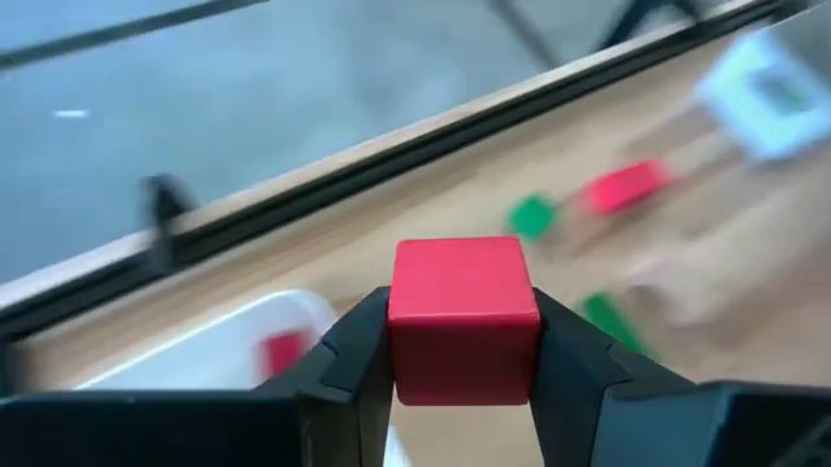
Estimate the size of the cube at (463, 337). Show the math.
True size ~ 3.7 cm
Edge pixels: (462, 239), (465, 404)
Apparent size = sqrt((465 - 462)**2 + (404 - 239)**2) = 165 px
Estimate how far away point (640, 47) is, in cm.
47.5
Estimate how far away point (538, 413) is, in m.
0.09
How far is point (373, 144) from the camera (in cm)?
38.1
